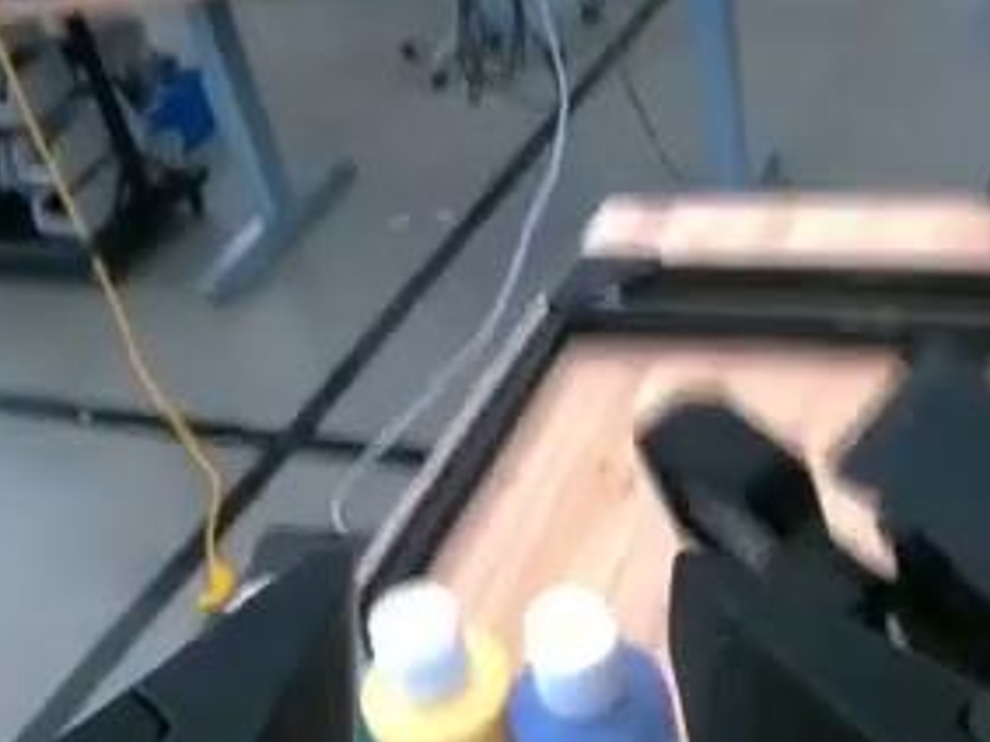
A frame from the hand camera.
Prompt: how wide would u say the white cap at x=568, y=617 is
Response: 0.026 m.

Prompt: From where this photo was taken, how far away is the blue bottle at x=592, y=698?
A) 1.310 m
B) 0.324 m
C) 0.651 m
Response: B

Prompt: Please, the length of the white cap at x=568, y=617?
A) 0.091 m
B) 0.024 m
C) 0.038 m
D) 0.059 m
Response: C

